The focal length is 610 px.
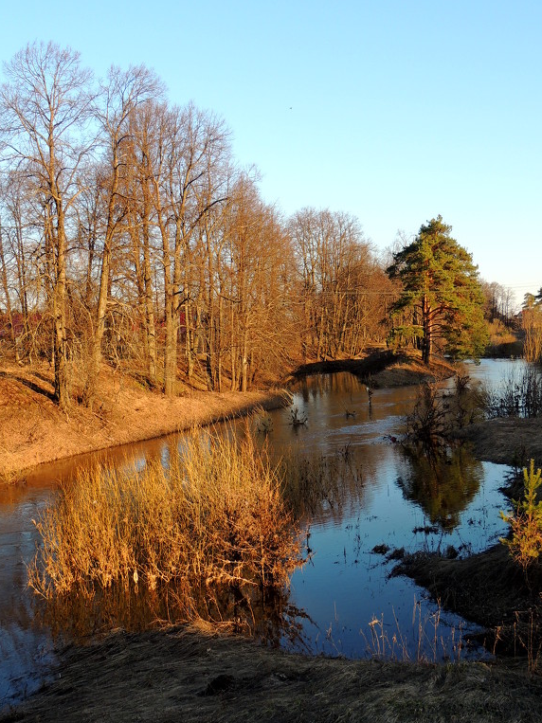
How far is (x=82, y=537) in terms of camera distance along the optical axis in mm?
8797

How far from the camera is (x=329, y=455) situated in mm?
17377

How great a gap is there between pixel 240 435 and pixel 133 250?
38.1 ft

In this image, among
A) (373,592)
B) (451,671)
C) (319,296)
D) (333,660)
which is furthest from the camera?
(319,296)

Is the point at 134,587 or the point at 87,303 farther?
the point at 87,303

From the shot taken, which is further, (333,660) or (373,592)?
(373,592)

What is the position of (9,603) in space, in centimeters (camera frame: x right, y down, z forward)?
(-361, 333, 840)

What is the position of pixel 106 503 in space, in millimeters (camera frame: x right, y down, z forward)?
(-2502, 2164, 9281)

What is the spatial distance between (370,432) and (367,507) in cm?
906

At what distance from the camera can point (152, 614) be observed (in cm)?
777

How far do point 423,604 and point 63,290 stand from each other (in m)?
17.1

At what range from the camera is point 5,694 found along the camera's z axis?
609 cm

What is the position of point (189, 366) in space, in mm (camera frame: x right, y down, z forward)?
(-4215, 244, 31739)

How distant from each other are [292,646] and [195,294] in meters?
25.5

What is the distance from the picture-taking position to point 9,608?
27.1 feet

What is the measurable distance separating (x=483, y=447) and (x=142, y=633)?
1281cm

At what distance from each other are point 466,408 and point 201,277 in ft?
47.3

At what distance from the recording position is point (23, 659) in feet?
22.4

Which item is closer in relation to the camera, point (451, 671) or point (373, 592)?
point (451, 671)

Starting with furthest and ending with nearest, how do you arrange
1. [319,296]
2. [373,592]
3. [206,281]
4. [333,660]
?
1. [319,296]
2. [206,281]
3. [373,592]
4. [333,660]

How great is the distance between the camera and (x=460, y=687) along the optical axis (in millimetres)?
4449

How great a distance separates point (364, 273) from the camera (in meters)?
56.5

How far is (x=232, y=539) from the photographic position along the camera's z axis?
8.76 m
